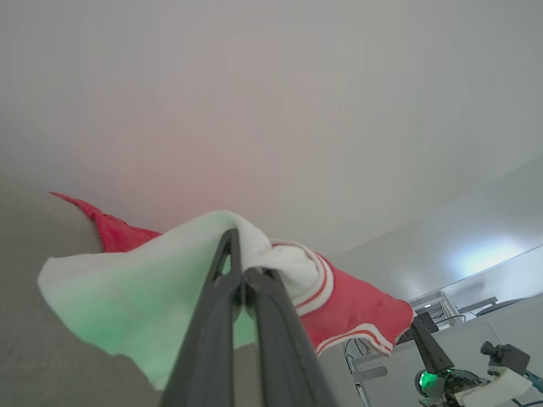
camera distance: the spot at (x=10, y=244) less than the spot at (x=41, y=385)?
no
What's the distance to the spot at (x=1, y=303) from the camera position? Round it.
15 cm
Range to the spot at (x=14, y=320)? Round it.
15 cm
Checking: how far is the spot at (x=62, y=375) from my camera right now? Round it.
15 cm
